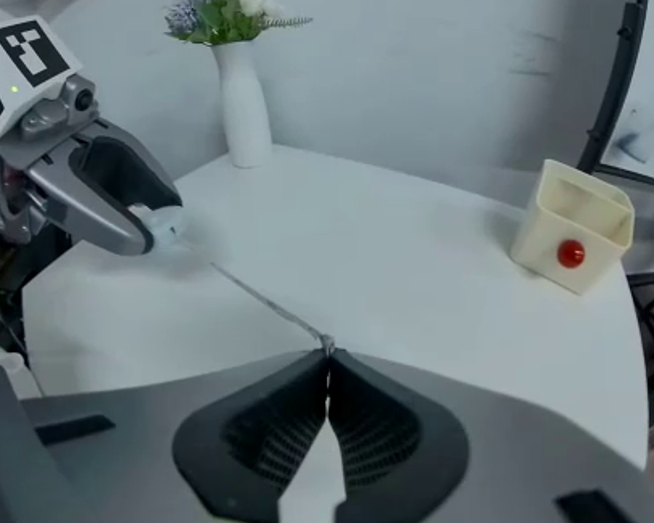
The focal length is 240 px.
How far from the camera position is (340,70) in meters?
0.497

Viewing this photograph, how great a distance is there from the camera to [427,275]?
10.08 inches

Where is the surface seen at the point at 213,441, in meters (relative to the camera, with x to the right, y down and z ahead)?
(-0.025, 0.040, 0.045)

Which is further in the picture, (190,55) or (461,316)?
(190,55)

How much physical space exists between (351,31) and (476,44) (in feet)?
1.021

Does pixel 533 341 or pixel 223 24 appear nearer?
pixel 533 341

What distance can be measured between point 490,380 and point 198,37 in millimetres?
568

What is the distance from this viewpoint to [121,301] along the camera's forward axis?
25.1cm

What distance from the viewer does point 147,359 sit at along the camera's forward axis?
20.5 centimetres

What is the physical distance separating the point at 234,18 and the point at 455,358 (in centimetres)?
51.8

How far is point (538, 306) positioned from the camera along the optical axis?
0.212 meters

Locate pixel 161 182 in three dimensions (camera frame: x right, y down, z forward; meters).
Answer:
(-0.143, -0.064, 0.179)

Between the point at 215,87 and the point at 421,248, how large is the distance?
0.686 m

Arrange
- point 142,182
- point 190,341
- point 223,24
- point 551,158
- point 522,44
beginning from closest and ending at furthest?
point 142,182
point 190,341
point 223,24
point 522,44
point 551,158

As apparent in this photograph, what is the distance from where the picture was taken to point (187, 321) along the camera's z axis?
23.5 cm

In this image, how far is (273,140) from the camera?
664mm

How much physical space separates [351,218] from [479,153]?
22.54 inches

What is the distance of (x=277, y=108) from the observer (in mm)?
592

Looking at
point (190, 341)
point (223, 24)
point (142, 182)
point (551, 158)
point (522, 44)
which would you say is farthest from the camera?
point (551, 158)

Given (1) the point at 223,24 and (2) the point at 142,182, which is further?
(1) the point at 223,24

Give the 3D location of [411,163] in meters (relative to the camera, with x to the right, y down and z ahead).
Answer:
(0.258, -0.296, 0.673)

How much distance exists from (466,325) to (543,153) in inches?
30.01

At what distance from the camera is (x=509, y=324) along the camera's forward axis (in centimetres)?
20.6
